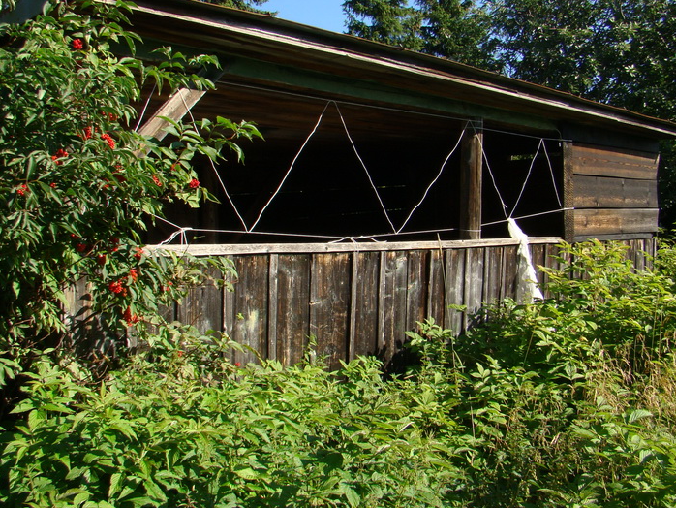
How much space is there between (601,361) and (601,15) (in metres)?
15.0

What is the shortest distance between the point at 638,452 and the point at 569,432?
475 millimetres

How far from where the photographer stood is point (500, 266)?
16.6ft

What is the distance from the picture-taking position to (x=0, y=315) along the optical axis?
2.33 meters

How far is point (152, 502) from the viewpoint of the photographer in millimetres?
1784

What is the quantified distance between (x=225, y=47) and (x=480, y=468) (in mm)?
2605

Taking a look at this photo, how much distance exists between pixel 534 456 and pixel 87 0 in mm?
2718

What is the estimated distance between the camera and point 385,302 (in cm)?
423

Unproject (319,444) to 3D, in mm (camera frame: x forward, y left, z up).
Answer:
(2015, 63, -654)

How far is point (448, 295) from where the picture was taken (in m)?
4.63

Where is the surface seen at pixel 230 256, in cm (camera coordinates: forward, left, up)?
(336, 62, -1)

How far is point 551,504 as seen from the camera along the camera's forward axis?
2.30 m

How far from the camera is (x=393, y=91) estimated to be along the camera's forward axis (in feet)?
14.3

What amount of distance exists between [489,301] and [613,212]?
9.69 feet

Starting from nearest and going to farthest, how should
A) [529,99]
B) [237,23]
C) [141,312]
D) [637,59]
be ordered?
[141,312] → [237,23] → [529,99] → [637,59]

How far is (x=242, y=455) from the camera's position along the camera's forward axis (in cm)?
192

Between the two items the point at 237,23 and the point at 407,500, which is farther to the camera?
the point at 237,23

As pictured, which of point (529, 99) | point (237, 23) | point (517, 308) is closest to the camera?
point (237, 23)

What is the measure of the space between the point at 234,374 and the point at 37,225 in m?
1.43

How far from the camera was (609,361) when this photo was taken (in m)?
3.43

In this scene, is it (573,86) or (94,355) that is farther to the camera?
(573,86)

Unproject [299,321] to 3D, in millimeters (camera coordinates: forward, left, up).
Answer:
(3744, 243, -431)
